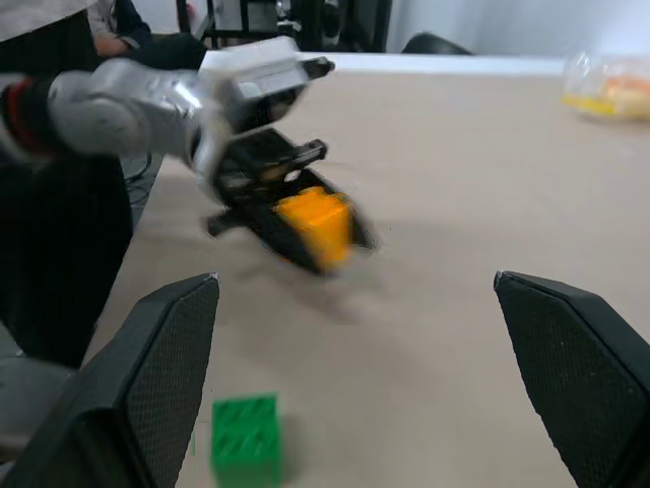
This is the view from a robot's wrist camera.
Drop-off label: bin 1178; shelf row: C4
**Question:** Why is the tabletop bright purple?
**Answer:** The tabletop isn't purple; it's a beige-tan colour.

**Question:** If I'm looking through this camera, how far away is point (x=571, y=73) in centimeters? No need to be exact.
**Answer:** 61cm.

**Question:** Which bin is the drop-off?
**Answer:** Bin 1178

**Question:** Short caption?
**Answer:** Robot arm and toy blocks on a table

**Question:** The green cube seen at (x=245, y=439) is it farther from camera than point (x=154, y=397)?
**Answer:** Yes.

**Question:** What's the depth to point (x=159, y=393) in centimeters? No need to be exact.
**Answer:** 7cm.

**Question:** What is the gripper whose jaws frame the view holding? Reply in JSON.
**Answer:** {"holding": null}

